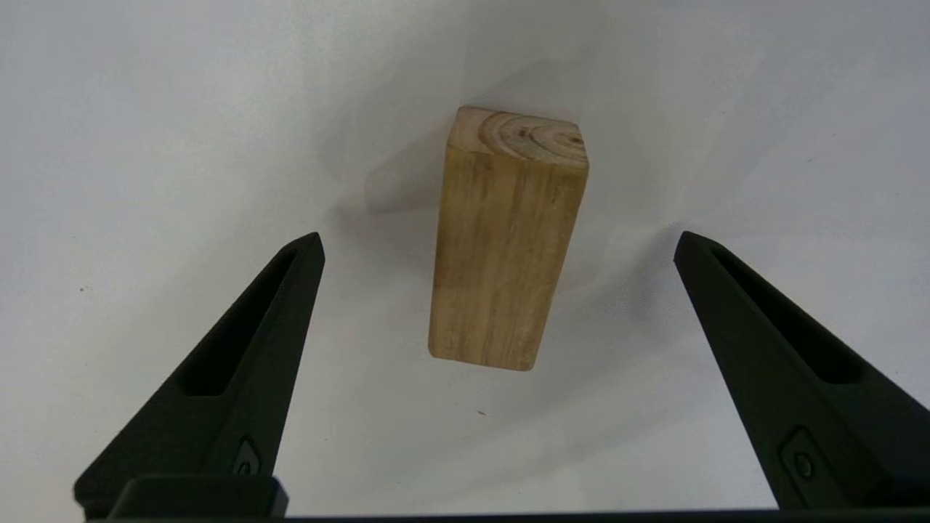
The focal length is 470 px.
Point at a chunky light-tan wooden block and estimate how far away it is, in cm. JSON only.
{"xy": [506, 247], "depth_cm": 10.4}
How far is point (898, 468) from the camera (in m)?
0.063
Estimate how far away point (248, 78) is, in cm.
11.7
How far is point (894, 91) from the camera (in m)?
0.106
